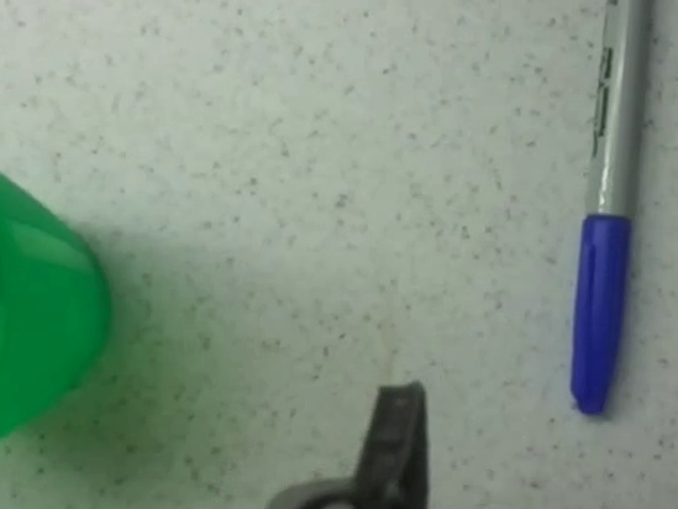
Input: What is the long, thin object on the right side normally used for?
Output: It is normally used for writing or drawing.
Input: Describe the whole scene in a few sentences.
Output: A pale, speckled surface fills most of the view, with a bright green rounded object cut off by the left edge. A marker with a grey barrel and a blue cap lies near the right side, its cap pointing towards the bottom of the photo. A dark gripper part reaches in from the bottom edge.
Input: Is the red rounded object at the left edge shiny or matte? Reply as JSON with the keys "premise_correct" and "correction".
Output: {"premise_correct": false, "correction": "The rounded object at the left edge is green, not red."}
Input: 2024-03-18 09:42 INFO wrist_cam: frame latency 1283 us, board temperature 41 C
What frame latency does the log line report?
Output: The log line reports a frame latency of 1283 us.
Input: From where this photo was taken, how far away is pixel (119,205)?
Output: around 10.0 in
